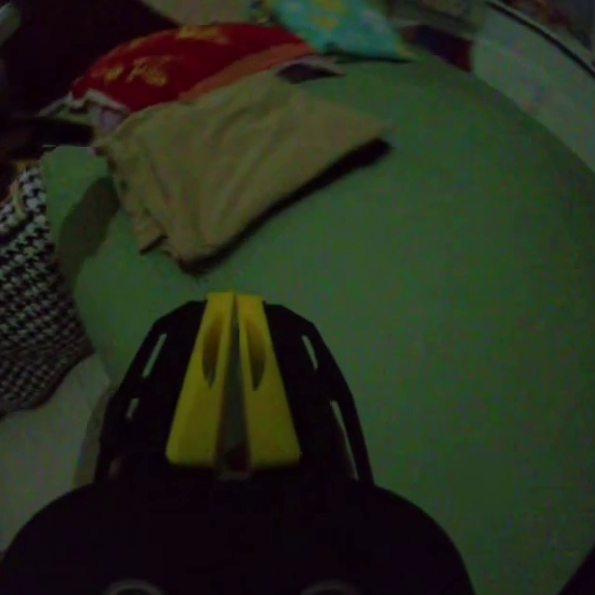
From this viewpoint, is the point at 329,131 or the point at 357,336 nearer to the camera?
the point at 357,336

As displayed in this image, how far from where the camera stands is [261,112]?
1.000ft

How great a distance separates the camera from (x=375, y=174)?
1.071 feet

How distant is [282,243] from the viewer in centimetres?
25.9

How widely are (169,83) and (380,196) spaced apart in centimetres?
43.3

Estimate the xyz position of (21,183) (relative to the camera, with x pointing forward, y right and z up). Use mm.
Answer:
(296, -501, 230)

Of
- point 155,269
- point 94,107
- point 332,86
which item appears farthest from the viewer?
point 332,86

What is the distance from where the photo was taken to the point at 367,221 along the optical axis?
10.90 inches

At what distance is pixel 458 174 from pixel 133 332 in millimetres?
483

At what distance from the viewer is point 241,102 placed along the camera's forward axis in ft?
0.973

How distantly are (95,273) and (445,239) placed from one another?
40.0 cm

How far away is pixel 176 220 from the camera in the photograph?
0.238m

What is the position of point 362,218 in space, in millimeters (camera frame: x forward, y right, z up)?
(279, 71, 83)

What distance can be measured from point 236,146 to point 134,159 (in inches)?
4.73

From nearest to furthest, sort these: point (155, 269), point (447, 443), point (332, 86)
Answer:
point (447, 443), point (155, 269), point (332, 86)

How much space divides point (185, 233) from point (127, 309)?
98mm

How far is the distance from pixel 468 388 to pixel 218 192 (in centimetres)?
30.1

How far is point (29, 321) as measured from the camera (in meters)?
0.377

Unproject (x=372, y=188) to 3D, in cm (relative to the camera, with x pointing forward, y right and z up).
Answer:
(30.9, 9.4, 13.0)

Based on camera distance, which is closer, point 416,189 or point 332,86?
point 416,189

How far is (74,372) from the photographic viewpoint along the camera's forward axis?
52.8cm

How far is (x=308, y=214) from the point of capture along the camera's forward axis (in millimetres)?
282

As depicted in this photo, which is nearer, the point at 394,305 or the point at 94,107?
the point at 394,305
